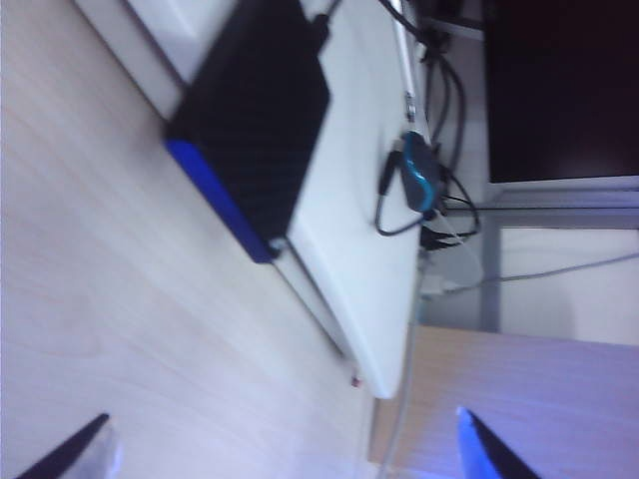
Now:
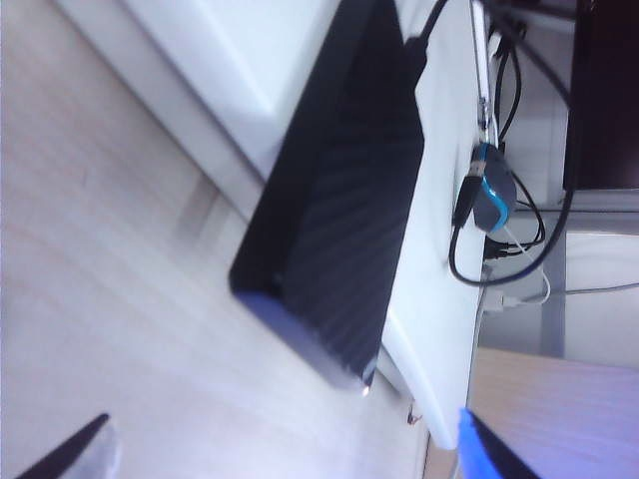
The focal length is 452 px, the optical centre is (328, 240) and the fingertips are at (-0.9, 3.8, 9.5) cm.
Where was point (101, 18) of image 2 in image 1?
out of view
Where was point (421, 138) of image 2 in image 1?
[326, 91]
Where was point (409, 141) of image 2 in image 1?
[315, 90]
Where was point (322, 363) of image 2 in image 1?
[236, 222]
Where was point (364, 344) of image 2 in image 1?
[272, 223]
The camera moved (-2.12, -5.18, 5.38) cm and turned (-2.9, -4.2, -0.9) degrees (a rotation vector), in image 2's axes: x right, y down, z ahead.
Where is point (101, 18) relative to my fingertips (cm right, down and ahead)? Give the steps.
In image 1: out of view, so can't triangulate
Depth: about 11.8 cm
Right of the camera = (x - centre x) * depth / focal length = (101 - 328) * 11.8 / 452 = -5.9 cm
Down from the camera = (y - centre y) * depth / focal length = (18 - 240) * 11.8 / 452 = -5.8 cm
Offset = (right, down, depth) - fingertips = (-5.9, -5.8, 11.8) - (-0.9, 3.8, 9.5) = (-5.0, -9.6, 2.3) cm
Would the fingertips close on that exact spot? no
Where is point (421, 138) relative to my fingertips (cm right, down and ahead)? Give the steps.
In image 1: (326, 91)
Lens distortion: small
With the camera's turn undone = (326, 91) rotated by (2.9, 4.2, 0.9) degrees = (362, 65)
Disparity in y = 65 - 138 = -73 px
Pixels from centre = 65 - 240 = -175 px
Depth = (focal length * move down - pixels from centre * move ahead) / disparity = (452 * (-5.18) - (-175) * 5.38) / (-73) = (-2341.36 - (-941.5)) / (-73) = -1399.86 / (-73) = 19.2 cm
Right of the camera = (x - centre x) * depth / focal length = (421 - 328) * 19.2 / 452 = 4.0 cm
Down from the camera = (y - centre y) * depth / focal length = (138 - 240) * 19.2 / 452 = -4.3 cm
Offset = (right, down, depth) - fingertips = (4.0, -4.3, 19.2) - (-0.9, 3.8, 9.5) = (4.9, -8.1, 9.7) cm
Would the fingertips close on that exact spot? no
